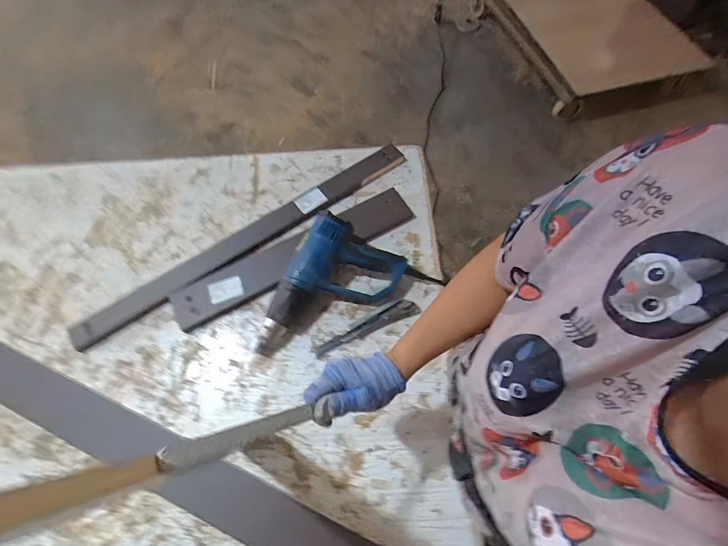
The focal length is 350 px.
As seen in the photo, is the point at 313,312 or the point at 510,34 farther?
the point at 510,34

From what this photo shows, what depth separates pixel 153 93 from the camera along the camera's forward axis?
73.51 inches

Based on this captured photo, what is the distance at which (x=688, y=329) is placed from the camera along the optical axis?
0.189m

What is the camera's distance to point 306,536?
0.521 metres

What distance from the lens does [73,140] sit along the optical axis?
1.689m

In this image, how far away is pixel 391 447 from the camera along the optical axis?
58.1 cm

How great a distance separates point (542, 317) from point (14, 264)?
983mm

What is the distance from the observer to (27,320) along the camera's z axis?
0.683m

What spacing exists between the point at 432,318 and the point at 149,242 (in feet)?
2.087

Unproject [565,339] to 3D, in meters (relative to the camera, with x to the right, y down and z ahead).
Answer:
(0.137, 0.045, 0.242)

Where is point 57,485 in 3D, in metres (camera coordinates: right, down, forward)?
(-0.160, 0.111, 0.185)

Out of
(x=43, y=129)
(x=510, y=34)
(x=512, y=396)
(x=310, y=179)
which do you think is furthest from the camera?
(x=43, y=129)

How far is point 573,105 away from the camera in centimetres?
182.6

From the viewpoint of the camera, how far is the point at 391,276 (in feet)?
2.213

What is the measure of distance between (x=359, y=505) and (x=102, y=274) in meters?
0.662

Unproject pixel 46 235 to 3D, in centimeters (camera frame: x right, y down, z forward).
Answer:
(-68.3, -8.0, 76.3)

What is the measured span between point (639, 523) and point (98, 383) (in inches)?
30.20

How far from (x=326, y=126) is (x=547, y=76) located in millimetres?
1014

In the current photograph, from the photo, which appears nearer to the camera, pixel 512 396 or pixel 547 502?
pixel 547 502

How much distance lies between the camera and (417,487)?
555 millimetres

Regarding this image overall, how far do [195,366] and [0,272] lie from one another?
48.3cm

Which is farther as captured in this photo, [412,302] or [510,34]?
[510,34]

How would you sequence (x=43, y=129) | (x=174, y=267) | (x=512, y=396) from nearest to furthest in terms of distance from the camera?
(x=512, y=396) → (x=174, y=267) → (x=43, y=129)
